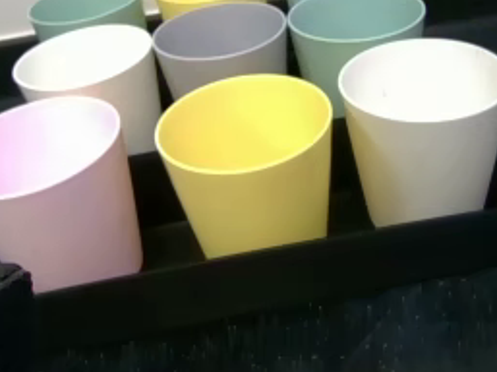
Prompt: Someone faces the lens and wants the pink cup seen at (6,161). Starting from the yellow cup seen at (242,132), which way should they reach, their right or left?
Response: right

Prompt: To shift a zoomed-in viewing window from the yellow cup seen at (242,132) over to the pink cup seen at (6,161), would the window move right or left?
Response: left

